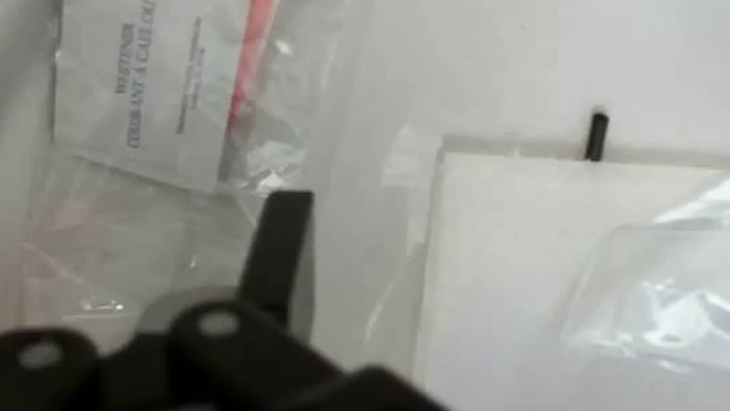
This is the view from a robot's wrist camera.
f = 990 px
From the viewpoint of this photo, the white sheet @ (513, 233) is 26.3 centimeters away.
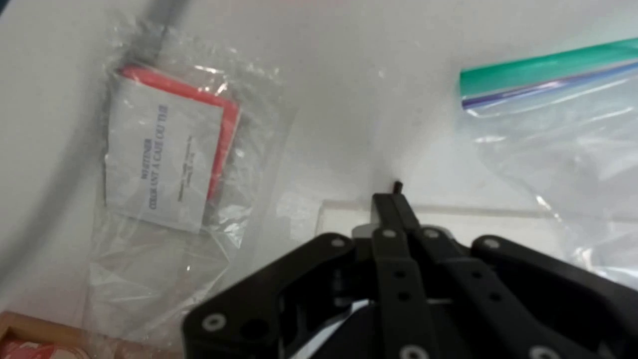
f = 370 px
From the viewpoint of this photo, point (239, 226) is 16.8 centimeters away.
